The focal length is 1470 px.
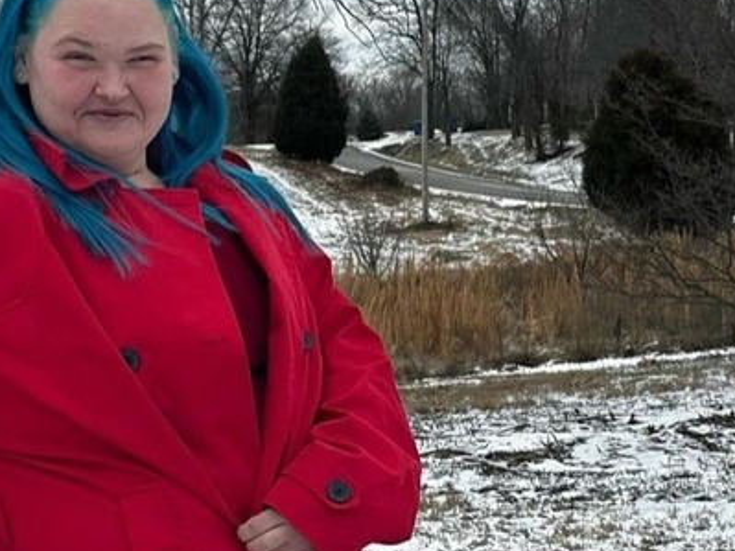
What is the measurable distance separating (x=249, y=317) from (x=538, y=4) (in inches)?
2446

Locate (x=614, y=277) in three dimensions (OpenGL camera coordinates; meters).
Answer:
(2.70, -0.02, -16.47)

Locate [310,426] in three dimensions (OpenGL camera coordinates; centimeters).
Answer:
(-8, -21, -203)

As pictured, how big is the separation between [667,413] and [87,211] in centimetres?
903

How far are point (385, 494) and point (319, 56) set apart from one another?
148ft

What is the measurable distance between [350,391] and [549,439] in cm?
766

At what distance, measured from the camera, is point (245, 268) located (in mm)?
2100

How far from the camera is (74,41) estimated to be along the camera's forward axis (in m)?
1.99

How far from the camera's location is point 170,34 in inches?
83.8

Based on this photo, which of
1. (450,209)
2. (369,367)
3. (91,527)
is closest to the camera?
(91,527)

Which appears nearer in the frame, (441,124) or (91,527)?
(91,527)

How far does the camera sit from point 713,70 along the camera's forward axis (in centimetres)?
1428

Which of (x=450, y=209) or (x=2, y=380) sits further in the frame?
(x=450, y=209)

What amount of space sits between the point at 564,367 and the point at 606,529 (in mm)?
7543

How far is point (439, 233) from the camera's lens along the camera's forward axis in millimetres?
33688

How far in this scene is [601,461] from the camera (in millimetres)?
9048

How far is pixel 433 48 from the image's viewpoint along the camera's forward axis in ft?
201

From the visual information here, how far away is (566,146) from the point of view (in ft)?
188

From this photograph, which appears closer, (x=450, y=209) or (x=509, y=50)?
(x=450, y=209)

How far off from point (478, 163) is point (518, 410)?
49676 mm

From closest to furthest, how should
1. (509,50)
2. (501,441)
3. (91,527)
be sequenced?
1. (91,527)
2. (501,441)
3. (509,50)

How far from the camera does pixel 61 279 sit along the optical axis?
1.83 meters

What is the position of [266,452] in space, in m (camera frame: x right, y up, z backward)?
(-0.13, -0.23, -1.94)
